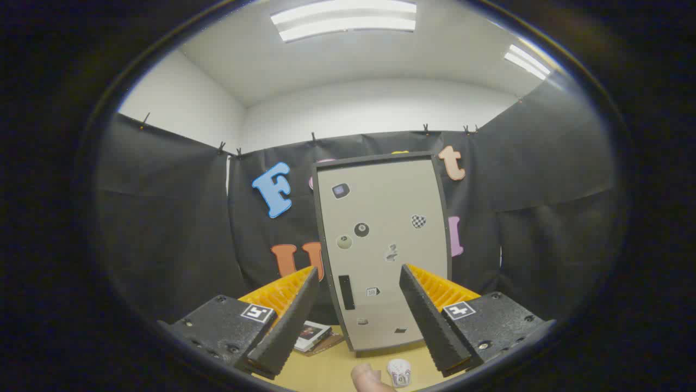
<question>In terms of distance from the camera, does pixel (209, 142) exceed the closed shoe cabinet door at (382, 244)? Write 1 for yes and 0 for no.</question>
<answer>1</answer>
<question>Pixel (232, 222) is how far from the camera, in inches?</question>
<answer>Close to 34.6 inches.</answer>
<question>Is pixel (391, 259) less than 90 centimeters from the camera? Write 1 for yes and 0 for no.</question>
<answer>1</answer>
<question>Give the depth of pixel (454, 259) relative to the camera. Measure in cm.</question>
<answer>Looks like 96.5 centimeters.</answer>
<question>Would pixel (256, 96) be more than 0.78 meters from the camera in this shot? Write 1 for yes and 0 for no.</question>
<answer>1</answer>
